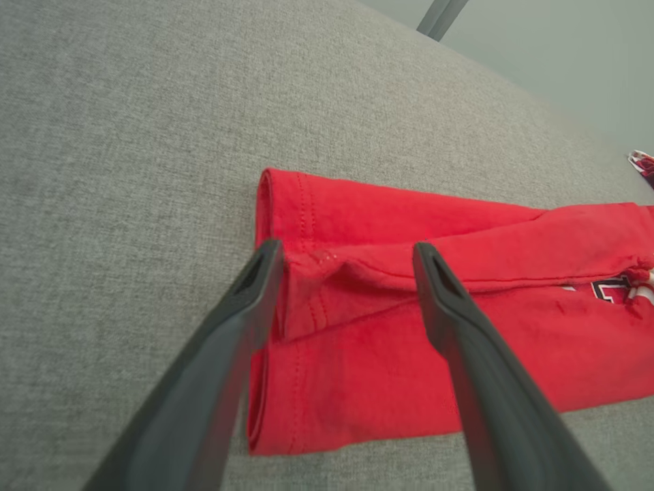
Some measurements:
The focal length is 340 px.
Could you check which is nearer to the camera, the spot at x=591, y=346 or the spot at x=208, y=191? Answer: spot at x=208, y=191
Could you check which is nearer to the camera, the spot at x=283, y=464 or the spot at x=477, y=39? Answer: spot at x=283, y=464
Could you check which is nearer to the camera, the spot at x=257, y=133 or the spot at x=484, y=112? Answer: spot at x=257, y=133
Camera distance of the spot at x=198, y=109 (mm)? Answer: 165
